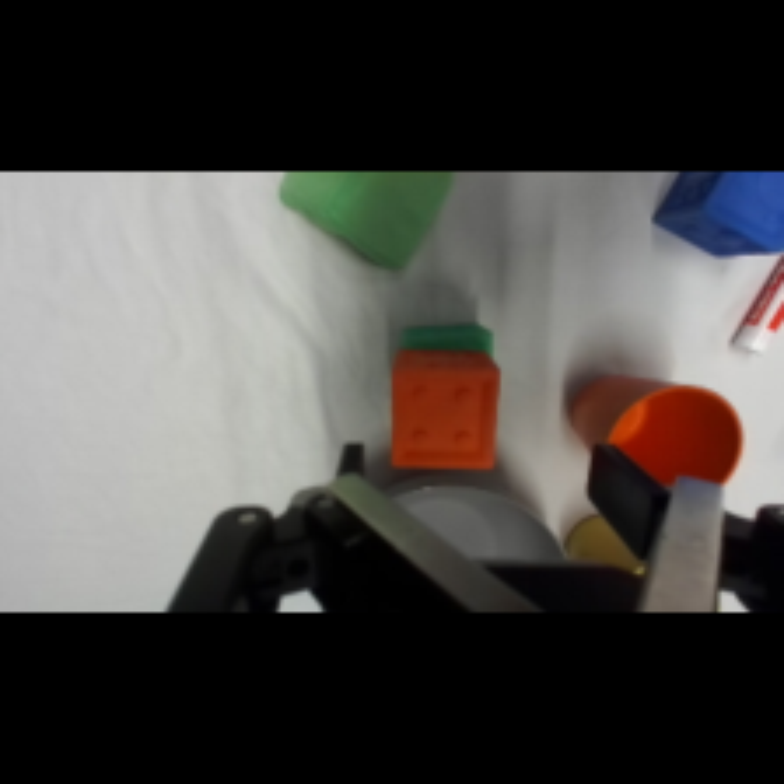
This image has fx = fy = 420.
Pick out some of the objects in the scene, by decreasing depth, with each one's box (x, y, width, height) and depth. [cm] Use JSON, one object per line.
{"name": "gray bowl", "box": [388, 480, 176, 84], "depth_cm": 35.0}
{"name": "yellow cup", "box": [564, 514, 80, 60], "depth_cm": 34.0}
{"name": "orange cup", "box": [570, 374, 172, 112], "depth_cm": 30.6}
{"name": "green toy block", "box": [402, 326, 92, 31], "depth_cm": 27.0}
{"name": "green toy block", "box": [280, 172, 175, 98], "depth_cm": 26.3}
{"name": "blue block", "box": [654, 172, 130, 87], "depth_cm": 24.6}
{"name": "orange toy block", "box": [392, 350, 108, 119], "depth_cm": 22.8}

